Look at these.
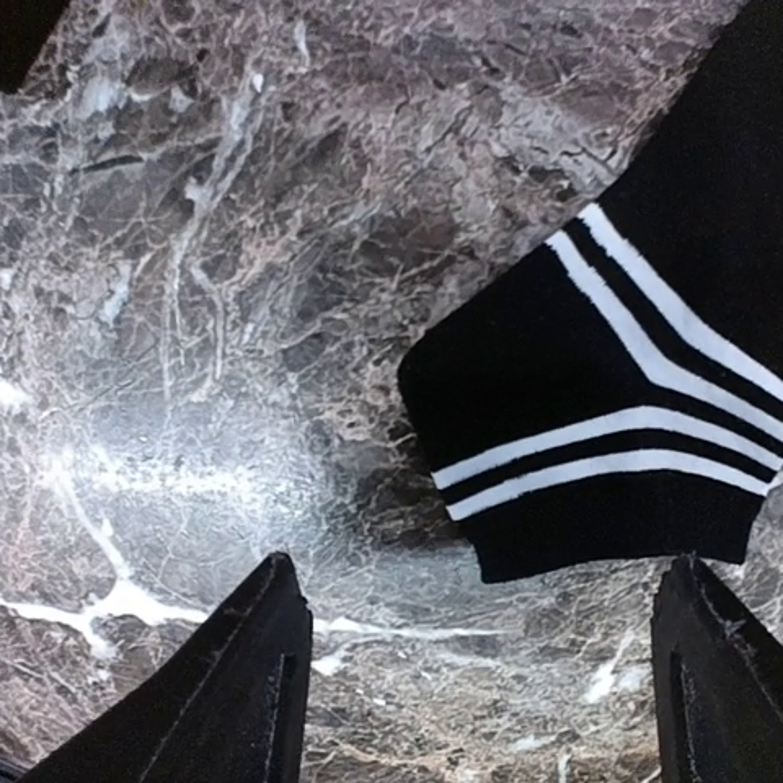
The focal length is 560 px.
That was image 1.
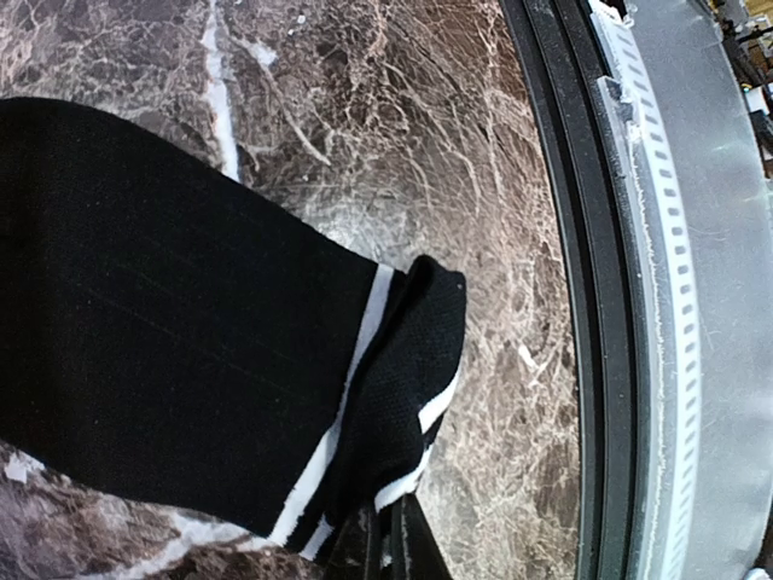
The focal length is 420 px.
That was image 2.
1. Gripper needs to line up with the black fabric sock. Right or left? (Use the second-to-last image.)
right
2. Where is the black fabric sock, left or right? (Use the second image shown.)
left
